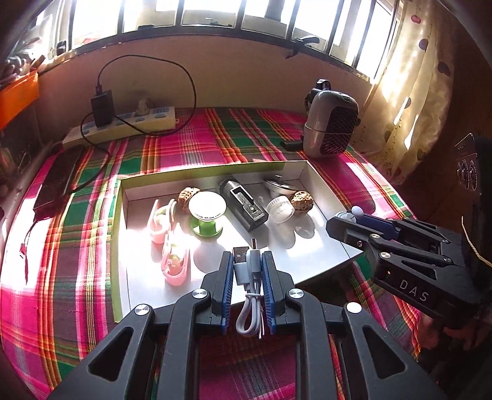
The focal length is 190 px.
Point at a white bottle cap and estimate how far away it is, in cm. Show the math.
Location: (280, 210)
Endpoints: (273, 199), (286, 220)
Size in pixels = √((286 - 273)² + (220 - 199)²) = 25 px
Physical size ≈ 2.8 cm
Depth = focal length × physical size / size in pixels = 190 × 2.8 / 25 = 21.3 cm
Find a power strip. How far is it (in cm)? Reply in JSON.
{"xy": [161, 118], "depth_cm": 30.6}
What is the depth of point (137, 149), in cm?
27.0
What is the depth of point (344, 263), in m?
0.165
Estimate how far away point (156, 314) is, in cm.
6.7
